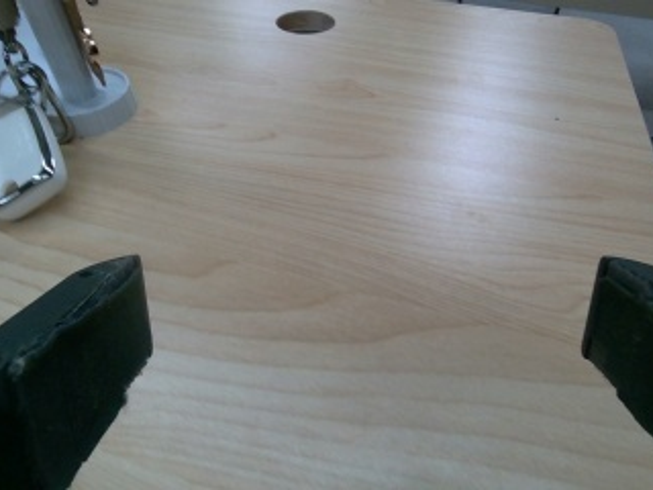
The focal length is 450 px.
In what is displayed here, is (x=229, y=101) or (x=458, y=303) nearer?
(x=458, y=303)

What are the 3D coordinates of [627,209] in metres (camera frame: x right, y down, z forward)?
(0.152, -0.018, 0.221)

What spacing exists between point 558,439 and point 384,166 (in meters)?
0.151

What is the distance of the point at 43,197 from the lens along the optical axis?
0.671 feet

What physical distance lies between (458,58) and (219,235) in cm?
23.4

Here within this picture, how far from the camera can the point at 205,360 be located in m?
0.165

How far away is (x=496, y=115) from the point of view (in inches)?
10.91

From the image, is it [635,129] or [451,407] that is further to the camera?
[635,129]

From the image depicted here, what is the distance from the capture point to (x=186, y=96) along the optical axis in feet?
0.945

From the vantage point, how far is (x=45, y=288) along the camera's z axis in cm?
18.5

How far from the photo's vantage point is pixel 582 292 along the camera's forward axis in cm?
18.7

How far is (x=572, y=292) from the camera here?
0.187m

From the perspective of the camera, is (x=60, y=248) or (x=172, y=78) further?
(x=172, y=78)

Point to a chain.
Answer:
(13,154)

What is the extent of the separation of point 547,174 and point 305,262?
144 mm

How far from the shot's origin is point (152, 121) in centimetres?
26.9

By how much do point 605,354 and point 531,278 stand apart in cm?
11.6

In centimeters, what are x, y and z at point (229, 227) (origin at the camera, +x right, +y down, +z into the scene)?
(-4.6, -0.8, 21.0)
